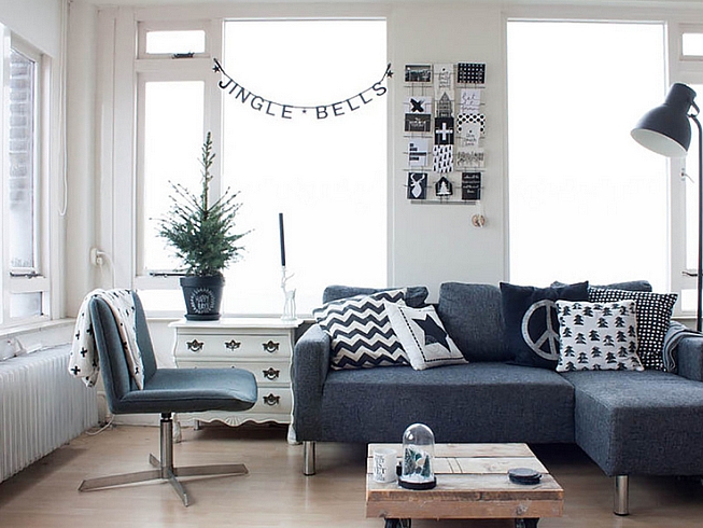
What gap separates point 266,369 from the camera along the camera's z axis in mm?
3588

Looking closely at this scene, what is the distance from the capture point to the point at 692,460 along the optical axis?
2524 mm

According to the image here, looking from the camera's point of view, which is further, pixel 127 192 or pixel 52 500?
pixel 127 192

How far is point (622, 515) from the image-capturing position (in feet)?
8.41

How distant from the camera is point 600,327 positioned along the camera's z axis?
3250 mm

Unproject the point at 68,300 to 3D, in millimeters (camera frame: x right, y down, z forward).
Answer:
(-1659, 212, 4001)

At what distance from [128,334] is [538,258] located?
2.37 m

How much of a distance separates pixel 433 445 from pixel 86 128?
2.87 metres

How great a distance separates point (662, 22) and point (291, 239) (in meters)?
2.60

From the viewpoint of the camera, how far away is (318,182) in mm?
4094

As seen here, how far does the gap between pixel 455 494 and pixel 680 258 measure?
2558mm

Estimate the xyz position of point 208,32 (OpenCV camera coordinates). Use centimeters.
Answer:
(-87, -140, 412)

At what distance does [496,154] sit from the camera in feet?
12.9

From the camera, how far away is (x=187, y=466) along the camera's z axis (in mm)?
3231

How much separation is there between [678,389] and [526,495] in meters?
1.00

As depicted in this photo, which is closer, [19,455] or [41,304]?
[19,455]

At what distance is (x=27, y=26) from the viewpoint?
3.54 meters

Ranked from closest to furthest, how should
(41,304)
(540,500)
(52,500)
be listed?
1. (540,500)
2. (52,500)
3. (41,304)

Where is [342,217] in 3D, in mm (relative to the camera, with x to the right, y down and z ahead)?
(-51, -283, 4071)

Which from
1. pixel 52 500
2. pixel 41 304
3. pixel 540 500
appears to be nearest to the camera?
pixel 540 500

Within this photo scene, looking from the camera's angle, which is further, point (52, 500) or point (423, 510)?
point (52, 500)

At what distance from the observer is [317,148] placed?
161 inches

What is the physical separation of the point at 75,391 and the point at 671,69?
383cm
